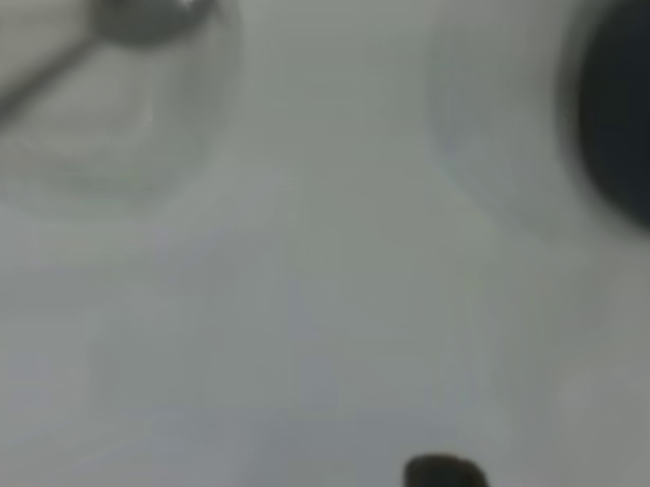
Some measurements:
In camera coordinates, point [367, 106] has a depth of 0.380 m.
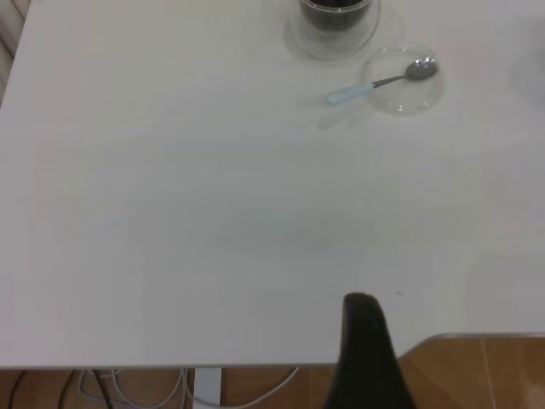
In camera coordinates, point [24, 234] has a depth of 0.518 m.
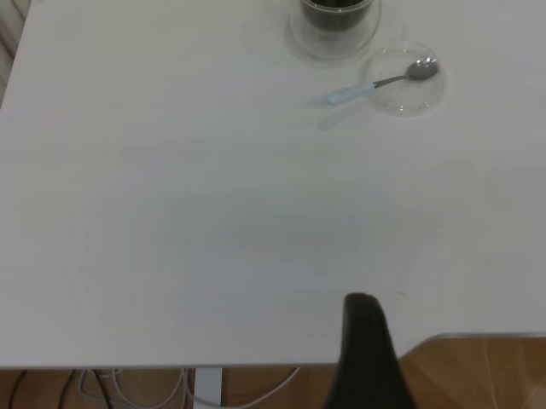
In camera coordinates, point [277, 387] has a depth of 1.168 m.
